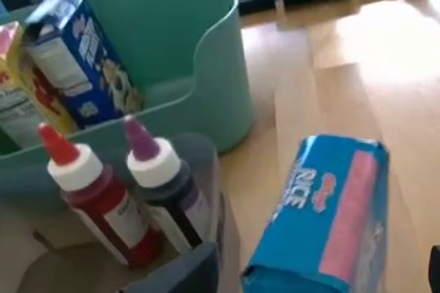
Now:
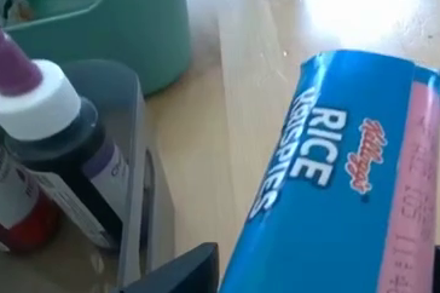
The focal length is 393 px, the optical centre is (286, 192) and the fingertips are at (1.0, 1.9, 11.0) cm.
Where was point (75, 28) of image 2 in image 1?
[174, 111]
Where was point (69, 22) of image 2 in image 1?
[171, 108]
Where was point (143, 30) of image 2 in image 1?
[218, 109]
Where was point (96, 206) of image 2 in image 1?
[186, 230]
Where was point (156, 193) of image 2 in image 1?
[226, 221]
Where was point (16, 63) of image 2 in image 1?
[147, 142]
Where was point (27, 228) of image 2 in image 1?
[141, 247]
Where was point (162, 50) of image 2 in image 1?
[231, 120]
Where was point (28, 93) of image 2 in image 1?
[152, 159]
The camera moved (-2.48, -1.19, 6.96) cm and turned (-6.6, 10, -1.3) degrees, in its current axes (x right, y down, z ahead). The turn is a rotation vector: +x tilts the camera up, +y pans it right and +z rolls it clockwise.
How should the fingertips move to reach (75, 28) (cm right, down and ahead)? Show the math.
Match in image 1: (174, 111)
Lens distortion: small, but the shift is too small to rely on once the turn is undone
Depth by eye ≈ 20.6 cm
Right of the camera ≈ -11.2 cm
Down from the camera ≈ -8.7 cm
Offset = (right, down, depth) - fingertips = (-11.2, -8.7, 20.6) - (1.0, 1.9, 11.0) = (-12.2, -10.6, 9.6) cm
Between the fingers? no
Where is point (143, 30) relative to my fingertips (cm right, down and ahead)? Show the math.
Match in image 1: (218, 109)
Lens distortion: small
Without the rotation = (218, 109) rotated by (6.6, -10, 1.3) degrees = (143, 52)
Disparity in y = 52 - 30 = 22 px
Pixels from centre = 52 - 192 = -140 px
Depth = (focal length × move down - pixels from centre × move ahead) / disparity = (393 × (-1.19) - (-140) × 6.96) / 22 = (-467.67 - (-974.4)) / 22 = 506.73 / 22 = 23.0 cm
Right of the camera ≈ -8.5 cm
Down from the camera ≈ -9.6 cm
Offset = (right, down, depth) - fingertips = (-8.5, -9.6, 23.0) - (1.0, 1.9, 11.0) = (-9.5, -11.5, 12.0) cm
Between the fingers? no
